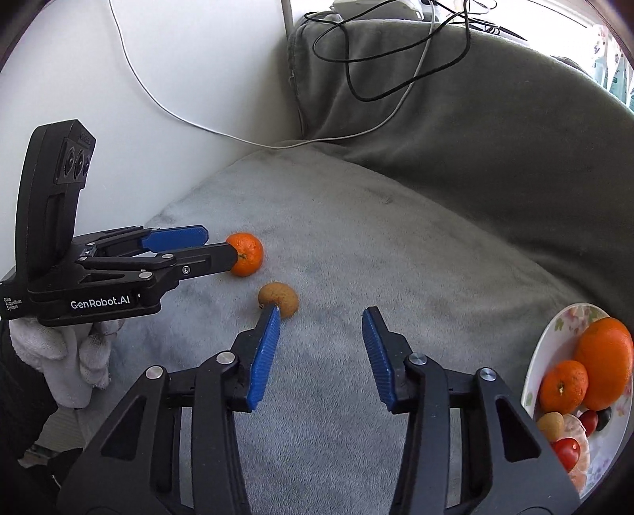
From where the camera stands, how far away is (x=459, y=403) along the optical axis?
61 millimetres

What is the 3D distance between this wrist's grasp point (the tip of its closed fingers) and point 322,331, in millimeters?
45

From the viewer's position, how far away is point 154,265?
0.346ft

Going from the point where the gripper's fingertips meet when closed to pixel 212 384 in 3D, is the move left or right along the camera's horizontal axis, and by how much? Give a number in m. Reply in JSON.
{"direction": "left", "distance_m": 0.033}

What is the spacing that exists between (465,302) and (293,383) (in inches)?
5.60

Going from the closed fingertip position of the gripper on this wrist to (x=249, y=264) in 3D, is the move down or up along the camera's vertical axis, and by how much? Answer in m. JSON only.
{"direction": "up", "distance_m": 0.025}

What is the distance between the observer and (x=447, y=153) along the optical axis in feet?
0.728

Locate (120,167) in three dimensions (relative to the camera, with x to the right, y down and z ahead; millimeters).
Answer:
(-250, -104, 219)

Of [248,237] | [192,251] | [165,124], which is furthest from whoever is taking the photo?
[165,124]

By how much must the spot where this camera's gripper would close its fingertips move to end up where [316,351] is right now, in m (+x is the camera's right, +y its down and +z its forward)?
(-0.003, 0.034, 0.030)

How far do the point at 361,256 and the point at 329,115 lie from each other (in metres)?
0.235

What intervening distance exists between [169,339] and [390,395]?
0.181 m

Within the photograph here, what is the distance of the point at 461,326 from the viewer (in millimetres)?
153

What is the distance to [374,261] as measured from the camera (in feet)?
0.662

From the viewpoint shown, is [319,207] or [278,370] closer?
[278,370]

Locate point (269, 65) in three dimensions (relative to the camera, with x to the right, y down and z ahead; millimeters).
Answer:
(-74, -279, 286)

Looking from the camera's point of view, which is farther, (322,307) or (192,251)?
(322,307)

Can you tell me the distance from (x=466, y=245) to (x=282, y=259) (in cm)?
17.2

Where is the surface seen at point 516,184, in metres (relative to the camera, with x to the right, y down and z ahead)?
(0.200, -0.066, 0.180)

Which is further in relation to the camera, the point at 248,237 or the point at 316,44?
the point at 316,44

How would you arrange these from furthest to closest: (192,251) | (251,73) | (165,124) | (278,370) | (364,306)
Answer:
1. (251,73)
2. (165,124)
3. (364,306)
4. (278,370)
5. (192,251)

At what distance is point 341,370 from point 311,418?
0.127 ft

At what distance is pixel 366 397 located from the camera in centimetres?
13.3

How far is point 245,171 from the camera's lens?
320mm

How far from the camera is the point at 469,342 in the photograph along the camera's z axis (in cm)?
14.4

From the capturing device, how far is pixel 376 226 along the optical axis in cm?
22.7

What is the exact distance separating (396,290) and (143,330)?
8.82 inches
